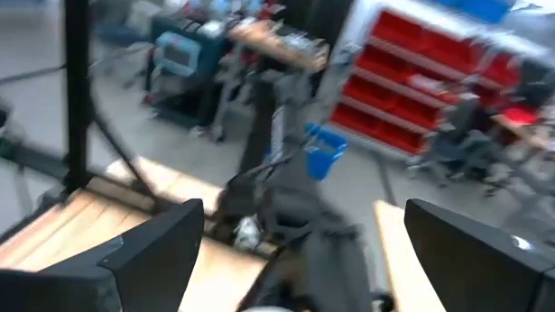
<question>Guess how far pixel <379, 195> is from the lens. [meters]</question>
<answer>2.897 meters</answer>
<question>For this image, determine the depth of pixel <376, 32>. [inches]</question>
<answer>119.4 inches</answer>
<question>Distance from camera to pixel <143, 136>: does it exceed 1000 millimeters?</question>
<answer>yes</answer>
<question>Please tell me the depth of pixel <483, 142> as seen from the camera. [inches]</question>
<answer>137.8 inches</answer>
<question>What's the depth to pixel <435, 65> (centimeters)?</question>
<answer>304.7 centimeters</answer>
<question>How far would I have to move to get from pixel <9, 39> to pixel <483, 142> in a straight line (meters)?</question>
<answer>5.281 meters</answer>
